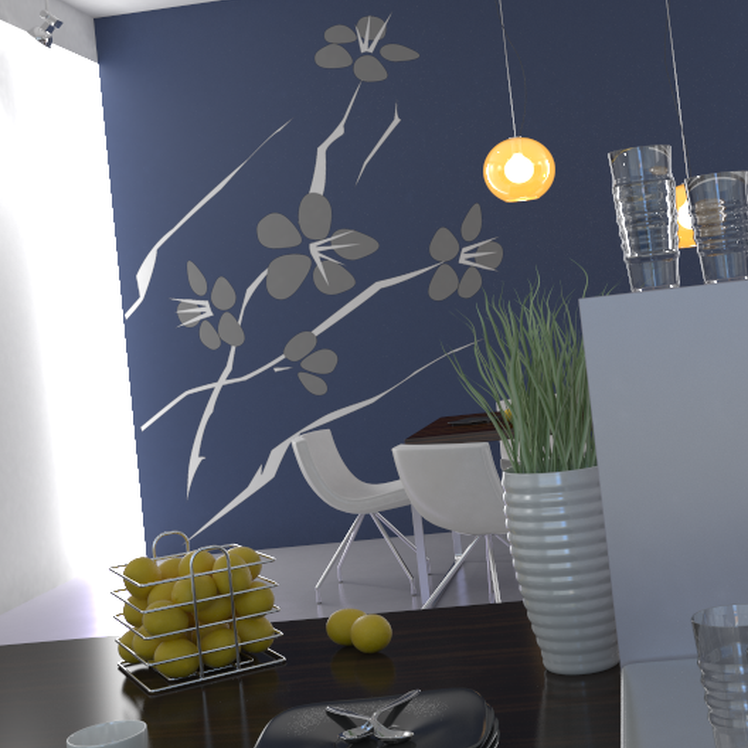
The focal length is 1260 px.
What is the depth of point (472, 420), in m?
6.191
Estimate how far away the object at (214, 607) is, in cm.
173.5
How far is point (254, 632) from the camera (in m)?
1.726
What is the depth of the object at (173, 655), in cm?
167.4
